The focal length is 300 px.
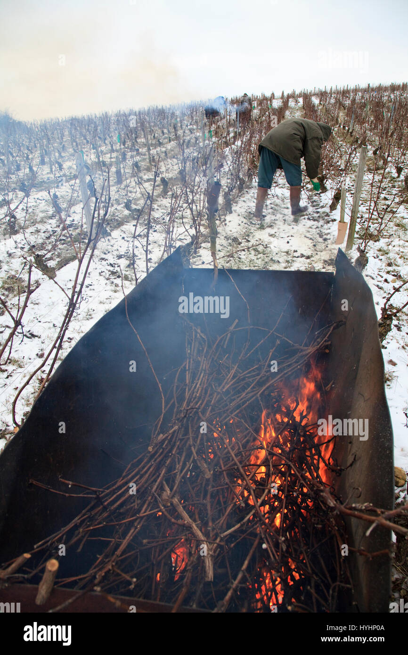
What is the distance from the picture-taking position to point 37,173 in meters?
7.90

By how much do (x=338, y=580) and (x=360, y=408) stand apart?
756 millimetres

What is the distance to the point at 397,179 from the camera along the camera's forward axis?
6.50 m

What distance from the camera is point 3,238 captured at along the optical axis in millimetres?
5270

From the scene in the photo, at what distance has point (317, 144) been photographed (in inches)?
165

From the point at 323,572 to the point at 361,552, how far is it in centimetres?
49

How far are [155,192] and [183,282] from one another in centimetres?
572

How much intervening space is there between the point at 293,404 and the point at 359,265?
5.69 feet

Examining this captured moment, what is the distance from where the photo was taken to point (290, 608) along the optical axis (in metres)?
1.10

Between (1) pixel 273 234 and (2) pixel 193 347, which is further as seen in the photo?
(1) pixel 273 234

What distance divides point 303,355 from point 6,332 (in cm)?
320

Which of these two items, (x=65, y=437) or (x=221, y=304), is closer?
(x=65, y=437)

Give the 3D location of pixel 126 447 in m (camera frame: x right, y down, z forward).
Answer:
(-0.50, 0.78, 1.97)

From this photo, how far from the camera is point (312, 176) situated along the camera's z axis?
4375 mm

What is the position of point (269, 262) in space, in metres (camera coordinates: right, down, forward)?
(1.02, -1.02, 4.76)

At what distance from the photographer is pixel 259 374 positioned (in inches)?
90.7

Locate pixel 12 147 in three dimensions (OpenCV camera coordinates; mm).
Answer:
(-6567, -6178, 10430)

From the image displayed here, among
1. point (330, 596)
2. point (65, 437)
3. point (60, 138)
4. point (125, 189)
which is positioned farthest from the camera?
point (60, 138)

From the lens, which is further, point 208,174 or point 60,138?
point 60,138

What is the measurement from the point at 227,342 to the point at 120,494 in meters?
1.37

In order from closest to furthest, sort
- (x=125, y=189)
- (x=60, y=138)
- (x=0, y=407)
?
1. (x=0, y=407)
2. (x=125, y=189)
3. (x=60, y=138)

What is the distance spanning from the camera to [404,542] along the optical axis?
5.38 feet

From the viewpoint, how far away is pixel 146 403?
85.3 inches
